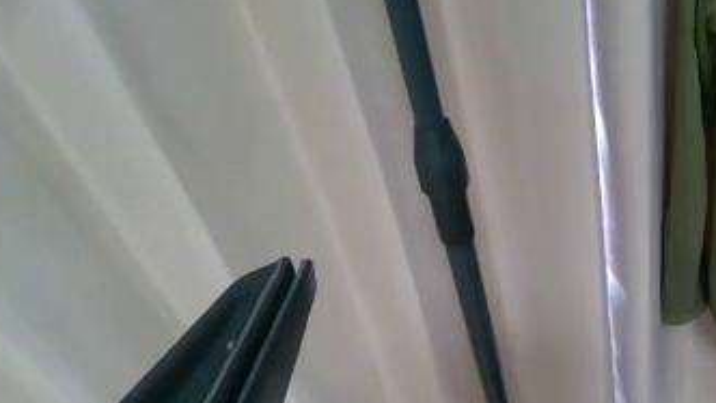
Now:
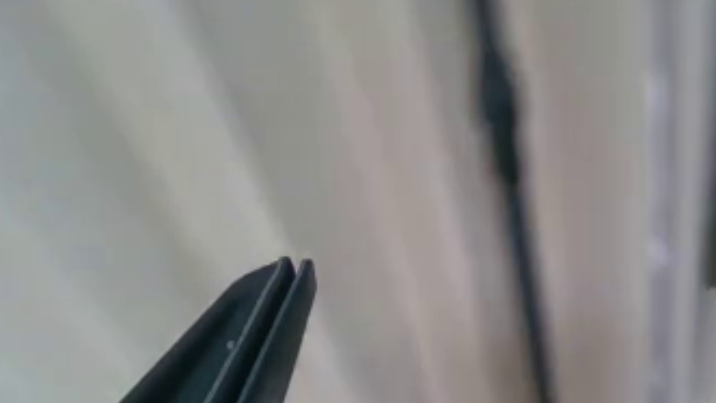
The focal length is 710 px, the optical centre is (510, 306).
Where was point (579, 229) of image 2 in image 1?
[536, 262]
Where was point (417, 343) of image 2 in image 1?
[380, 377]
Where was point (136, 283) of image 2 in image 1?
[89, 329]
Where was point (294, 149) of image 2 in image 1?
[244, 194]
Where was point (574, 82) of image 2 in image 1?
[524, 121]
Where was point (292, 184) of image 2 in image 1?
[243, 228]
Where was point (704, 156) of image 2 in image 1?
[656, 189]
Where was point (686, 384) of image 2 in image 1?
out of view
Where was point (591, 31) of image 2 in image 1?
[538, 71]
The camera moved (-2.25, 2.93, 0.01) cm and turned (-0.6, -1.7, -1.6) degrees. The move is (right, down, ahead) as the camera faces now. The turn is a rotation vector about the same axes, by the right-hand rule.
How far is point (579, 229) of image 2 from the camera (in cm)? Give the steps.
In image 1: (536, 262)
Lens distortion: small
Corrected for the turn = (536, 262) rotated by (0.6, 1.7, 1.6) degrees = (558, 255)
Shift in y = 255 - 229 = 26 px
Pixels from centre = 255 - 306 = -51 px
Depth = (focal length * move down - pixels from centre * move ahead) / shift = (710 * 2.93 - (-51) * 0.01) / 26 = (2080.3 - (-0.51)) / 26 = 2080.81 / 26 = 80.0 cm
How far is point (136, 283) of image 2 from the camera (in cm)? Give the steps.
In image 1: (89, 329)
Lens distortion: small
Corrected for the turn = (89, 329) rotated by (0.6, 1.7, 1.6) degrees = (117, 310)
Shift in y = 310 - 283 = 27 px
Pixels from centre = 310 - 306 = 4 px
Depth = (focal length * move down - pixels from centre * move ahead) / shift = (710 * 2.93 - 4 * 0.01) / 27 = (2080.3 - 0.04) / 27 = 2080.26 / 27 = 77.0 cm
